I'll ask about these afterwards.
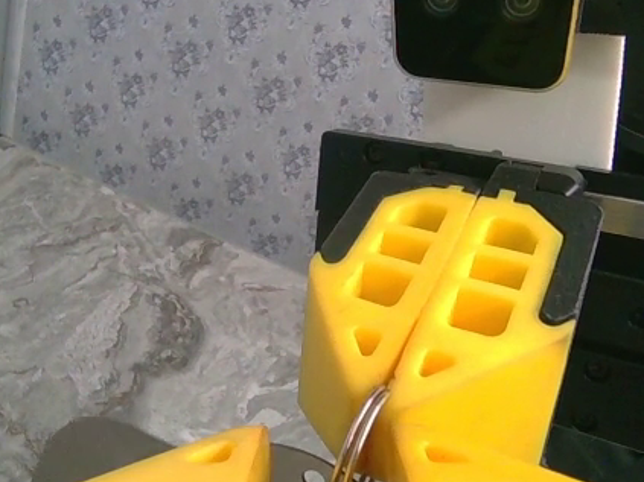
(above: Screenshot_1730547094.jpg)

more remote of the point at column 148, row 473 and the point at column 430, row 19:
The point at column 430, row 19.
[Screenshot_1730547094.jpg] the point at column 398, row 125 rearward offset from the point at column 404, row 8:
21.6 inches.
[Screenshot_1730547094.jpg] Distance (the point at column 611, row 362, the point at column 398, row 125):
22.3 inches.
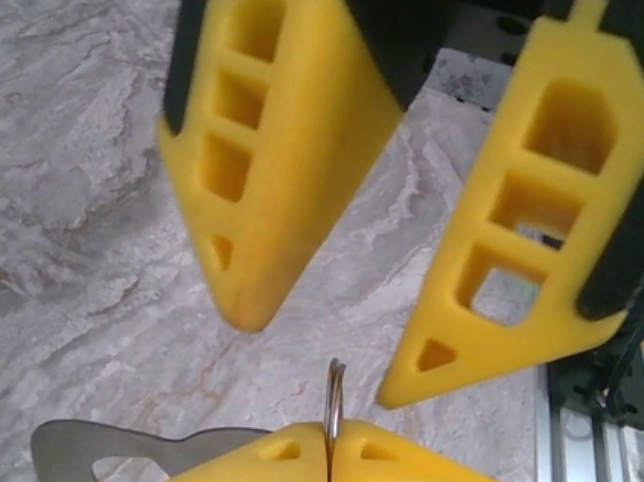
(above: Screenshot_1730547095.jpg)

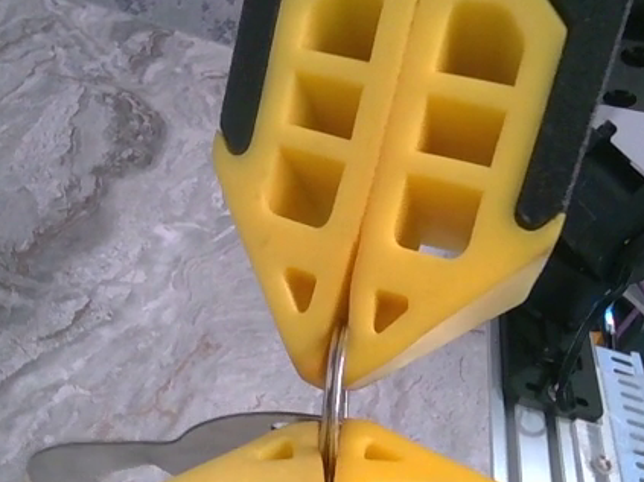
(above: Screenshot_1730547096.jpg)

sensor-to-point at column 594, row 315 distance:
16.9 inches.
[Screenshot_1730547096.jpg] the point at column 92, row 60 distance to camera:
21.8 inches.
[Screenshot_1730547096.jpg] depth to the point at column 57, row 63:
21.2 inches.
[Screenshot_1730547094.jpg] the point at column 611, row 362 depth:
5.9 inches.
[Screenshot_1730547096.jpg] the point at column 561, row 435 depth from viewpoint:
15.6 inches.
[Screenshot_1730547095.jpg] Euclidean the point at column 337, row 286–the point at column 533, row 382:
5.8 inches.
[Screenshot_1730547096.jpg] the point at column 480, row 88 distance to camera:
3.1 inches.
